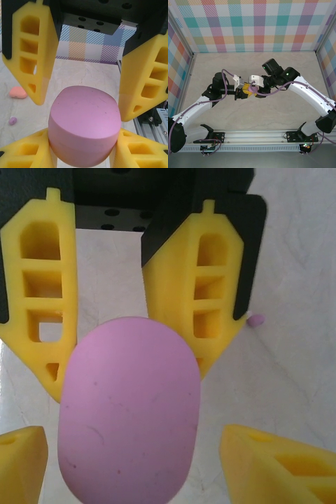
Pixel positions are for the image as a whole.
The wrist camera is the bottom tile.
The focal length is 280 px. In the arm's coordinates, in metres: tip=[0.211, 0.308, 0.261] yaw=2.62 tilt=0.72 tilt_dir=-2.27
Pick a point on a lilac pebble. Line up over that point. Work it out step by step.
Lilac pebble: pixel (255, 319)
Where the gripper would land: (133, 440)
Gap right in the picture ≈ 0.206 m
Gap up in the picture ≈ 0.127 m
Picture right, in the arm's axes = (cos(yaw), sin(yaw)) = (cos(2.62), sin(2.62)) = (-0.867, 0.498)
Picture up, in the arm's axes = (-sin(yaw), cos(yaw)) = (-0.498, -0.867)
Move = gap right × picture right + gap up × picture up = 0.206 × (-0.867, 0.498) + 0.127 × (-0.498, -0.867) = (-0.242, -0.008) m
Goal = tip + move = (0.211, 0.308) + (-0.242, -0.008) = (-0.031, 0.300) m
Distance to move = √((-0.242)² + (-0.008)²) = 0.242 m
Lined up before the move (within 0.02 m)? 0.242 ≥ 0.02, so no
